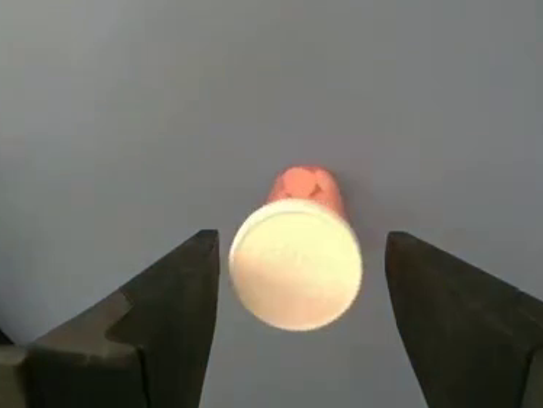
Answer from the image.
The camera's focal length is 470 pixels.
From the wrist camera view, how far is the upright pink bottle from the fingertips?
25mm.
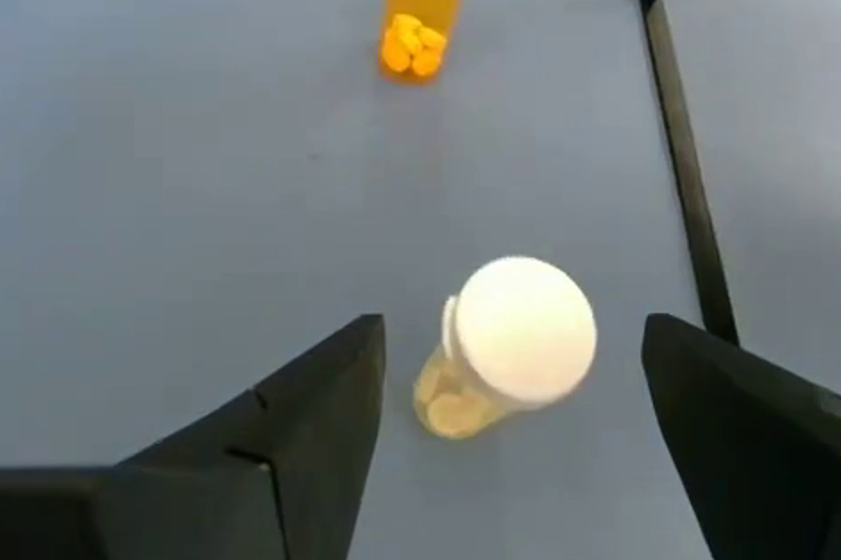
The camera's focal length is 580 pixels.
From the wrist camera view, how far is the white cap at x=505, y=349 from the fingertips?
12mm.
